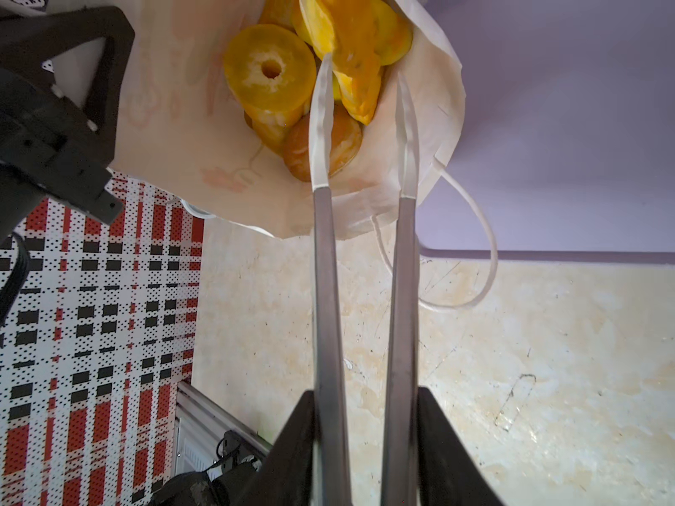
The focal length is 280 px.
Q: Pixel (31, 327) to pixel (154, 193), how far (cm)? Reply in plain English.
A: The estimated distance from pixel (154, 193) to pixel (31, 327) is 27.9 cm.
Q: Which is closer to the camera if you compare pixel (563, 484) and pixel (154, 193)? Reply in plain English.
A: Of pixel (563, 484) and pixel (154, 193), the shallower in depth is pixel (563, 484).
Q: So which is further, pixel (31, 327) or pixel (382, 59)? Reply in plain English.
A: Comparing how far pixel (31, 327) and pixel (382, 59) are from the camera, the farther is pixel (31, 327).
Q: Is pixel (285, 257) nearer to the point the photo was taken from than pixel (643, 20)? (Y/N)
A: N
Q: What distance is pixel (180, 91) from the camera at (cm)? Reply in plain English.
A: The range from the camera to pixel (180, 91) is 21.5 cm.
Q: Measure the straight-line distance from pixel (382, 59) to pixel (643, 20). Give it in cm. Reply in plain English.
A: The Euclidean distance from pixel (382, 59) to pixel (643, 20) measures 20.6 cm.
